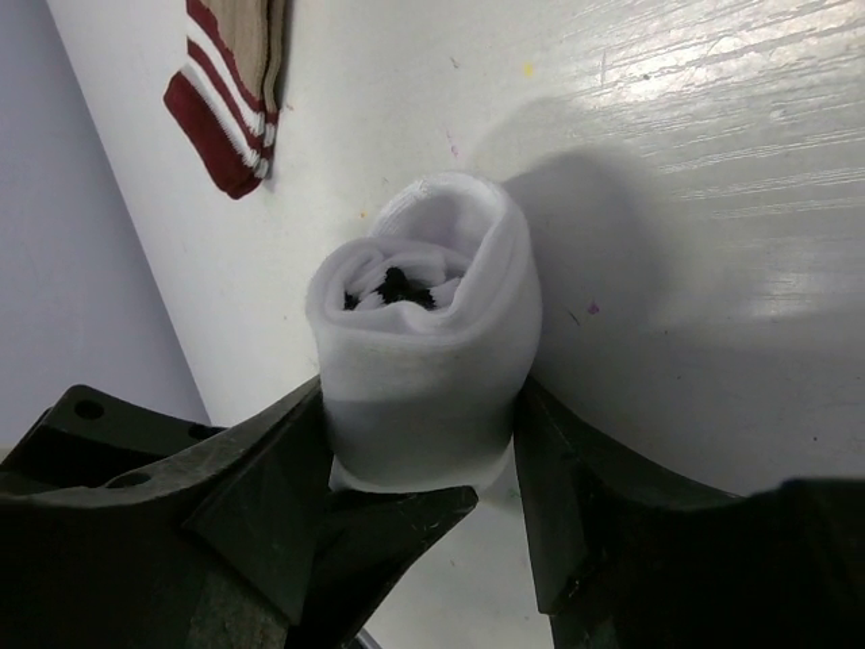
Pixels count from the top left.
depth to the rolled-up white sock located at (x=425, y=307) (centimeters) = 10.9
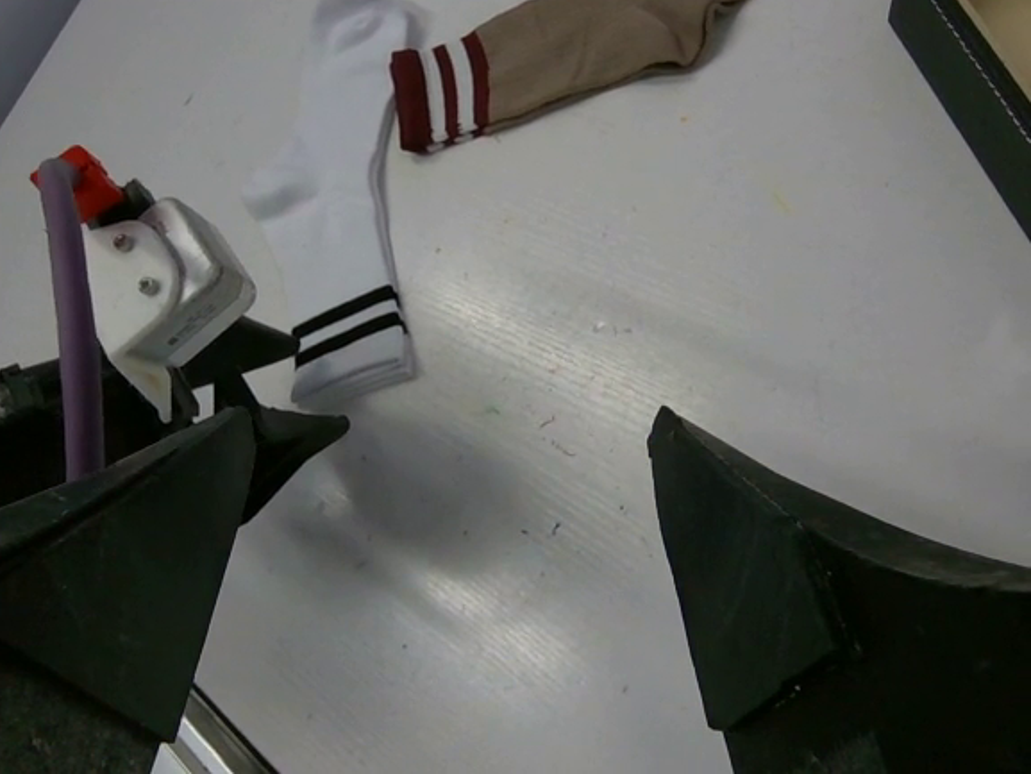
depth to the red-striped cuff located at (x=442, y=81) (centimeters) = 43.5
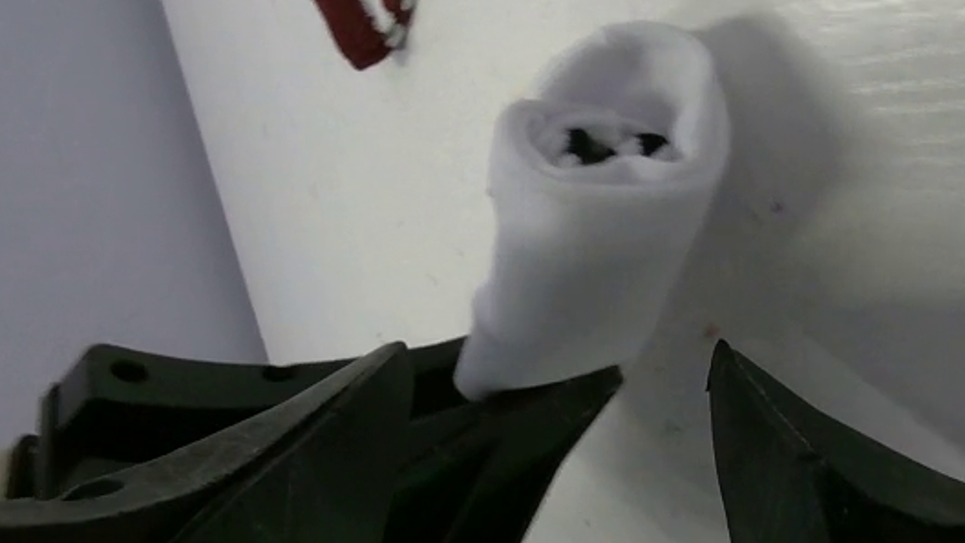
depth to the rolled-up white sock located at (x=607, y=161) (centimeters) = 13.3
